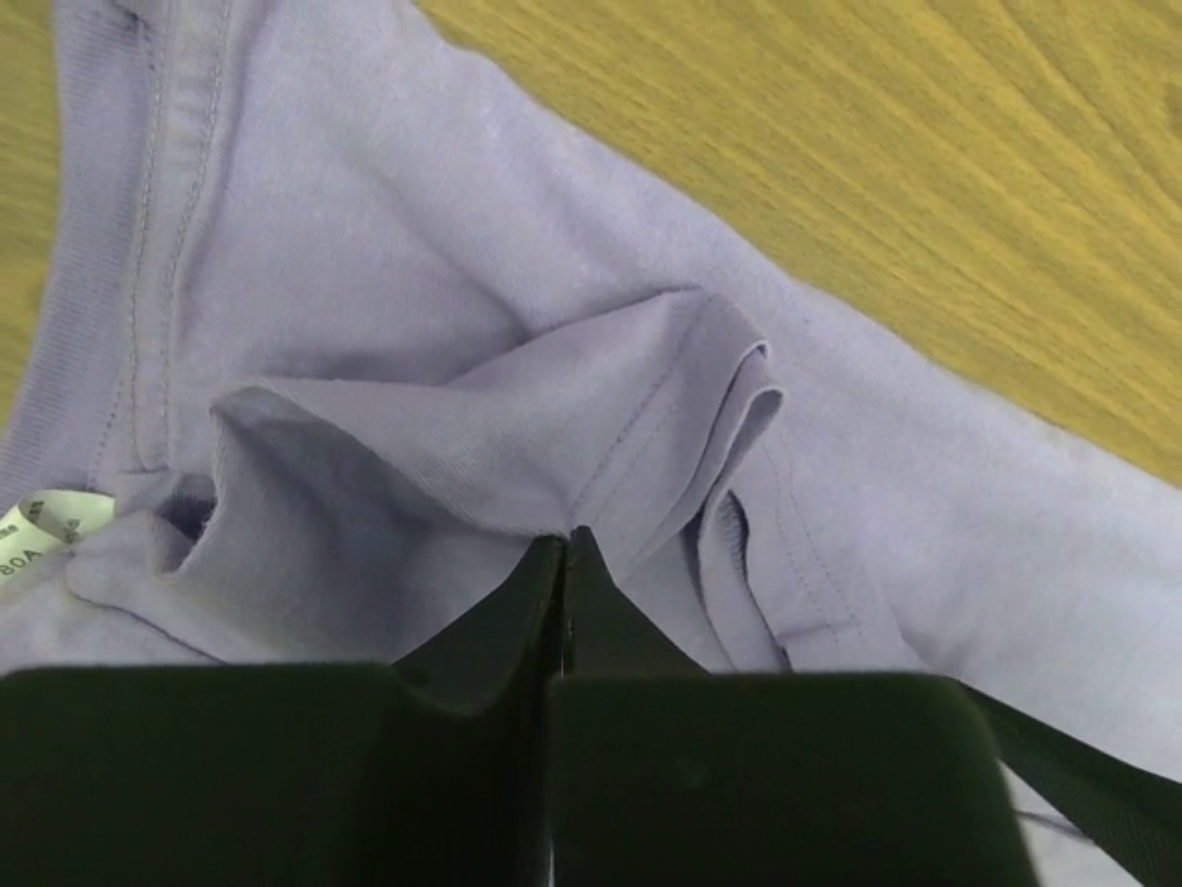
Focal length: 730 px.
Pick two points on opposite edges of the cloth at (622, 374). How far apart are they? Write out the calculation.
True size ≈ 22.6 cm
Opposite edges: (42, 321), (1024, 412)
Size in pixels = √((1024 - 42)² + (412 - 321)²) = 986 px
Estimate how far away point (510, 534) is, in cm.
15.7
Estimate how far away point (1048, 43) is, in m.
0.18
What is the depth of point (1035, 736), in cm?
15.0
